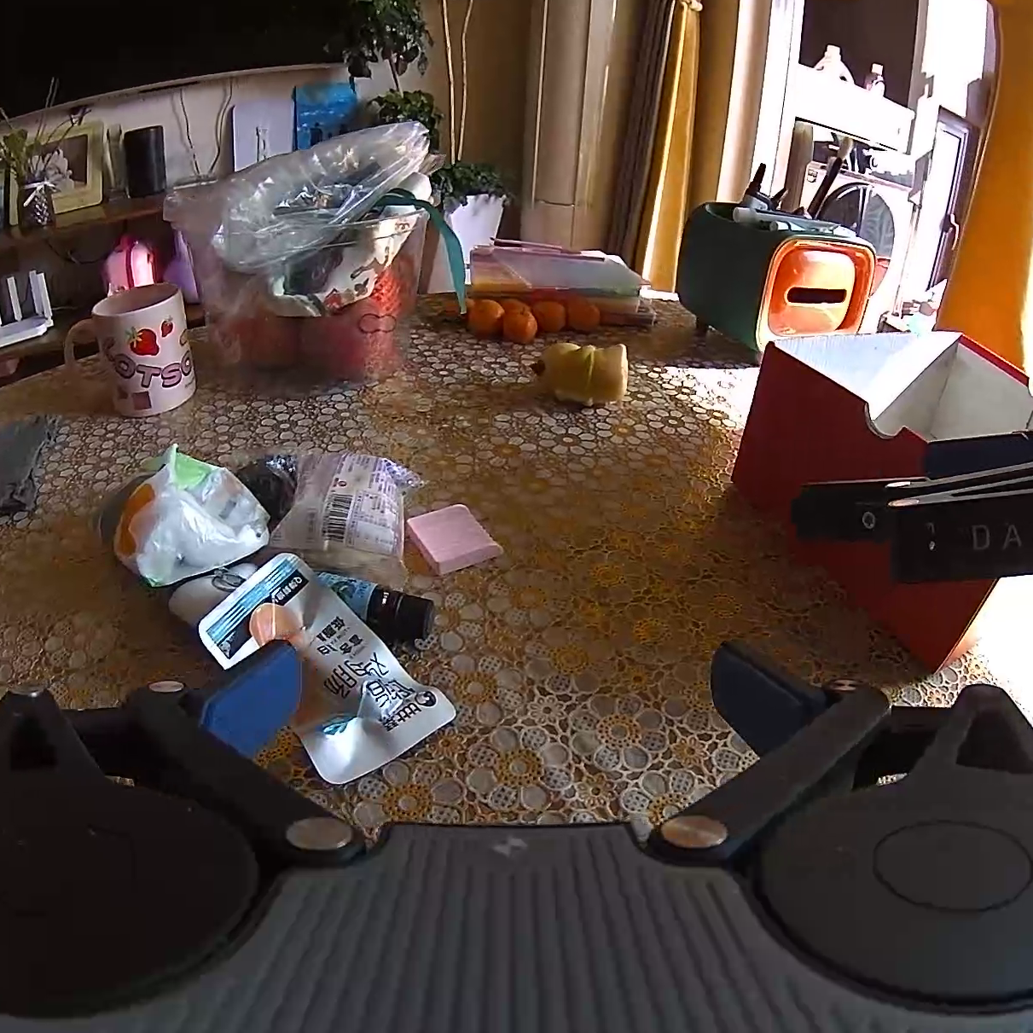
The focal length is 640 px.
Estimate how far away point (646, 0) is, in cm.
137.4
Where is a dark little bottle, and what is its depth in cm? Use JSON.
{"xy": [396, 607], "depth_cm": 29.5}
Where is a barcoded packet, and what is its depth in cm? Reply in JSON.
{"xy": [345, 513], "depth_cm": 32.2}
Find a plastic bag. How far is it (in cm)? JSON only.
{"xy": [273, 229], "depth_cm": 44.9}
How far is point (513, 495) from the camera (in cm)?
41.3
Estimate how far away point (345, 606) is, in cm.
29.4
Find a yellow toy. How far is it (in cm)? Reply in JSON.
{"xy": [588, 373], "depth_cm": 49.2}
